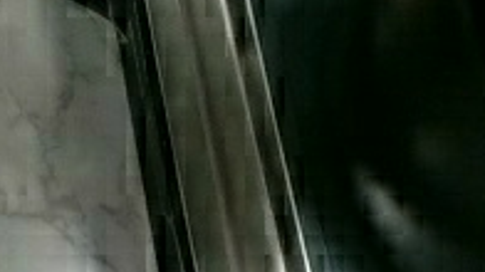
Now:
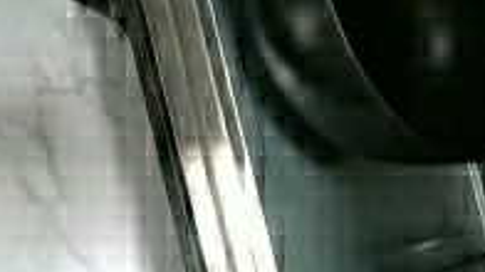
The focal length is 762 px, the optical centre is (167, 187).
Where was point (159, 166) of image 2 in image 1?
out of view
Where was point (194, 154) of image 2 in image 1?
out of view
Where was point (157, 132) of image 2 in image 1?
out of view
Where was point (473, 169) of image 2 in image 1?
out of view
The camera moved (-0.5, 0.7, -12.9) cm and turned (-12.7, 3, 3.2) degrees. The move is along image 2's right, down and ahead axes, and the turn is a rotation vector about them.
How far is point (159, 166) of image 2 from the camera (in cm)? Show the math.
In image 1: out of view, so can't triangulate
Depth: about 30.9 cm
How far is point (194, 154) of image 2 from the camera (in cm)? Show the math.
In image 1: out of view, so can't triangulate
Depth: about 31.2 cm
